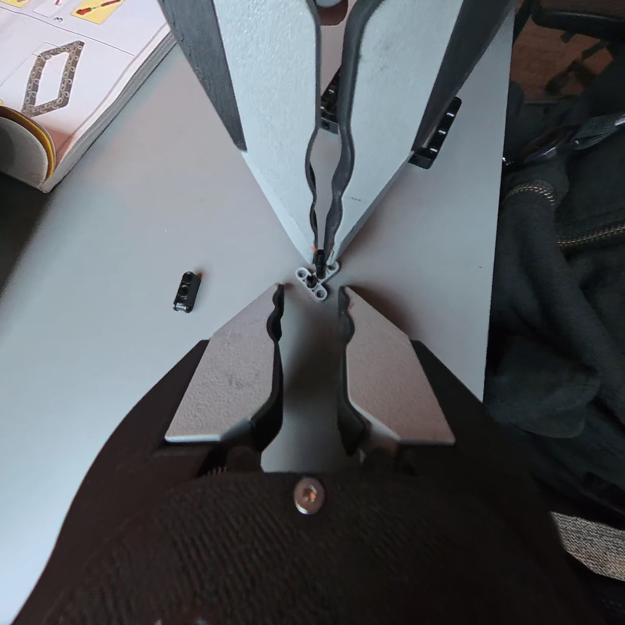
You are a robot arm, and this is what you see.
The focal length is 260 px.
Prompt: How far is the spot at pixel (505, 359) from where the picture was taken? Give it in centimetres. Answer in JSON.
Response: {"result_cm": 13.7}

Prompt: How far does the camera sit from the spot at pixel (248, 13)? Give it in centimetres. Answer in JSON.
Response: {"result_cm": 6.5}

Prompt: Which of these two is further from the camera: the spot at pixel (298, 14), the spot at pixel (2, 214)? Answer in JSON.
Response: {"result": "spot at pixel (2, 214)"}

